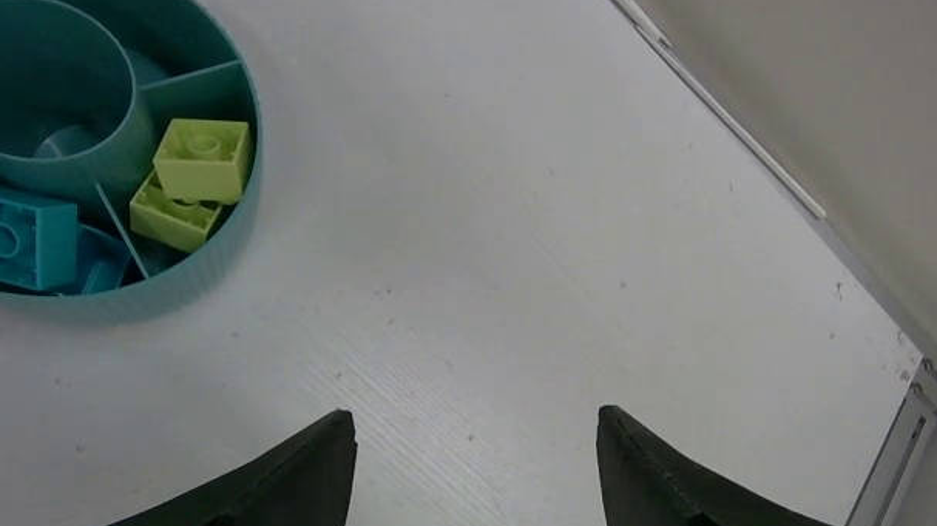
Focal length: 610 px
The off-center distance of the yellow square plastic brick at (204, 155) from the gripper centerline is 11.5 cm left.
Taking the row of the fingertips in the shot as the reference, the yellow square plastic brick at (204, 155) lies above it.
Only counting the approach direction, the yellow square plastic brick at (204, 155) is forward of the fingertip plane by 13.9 cm.
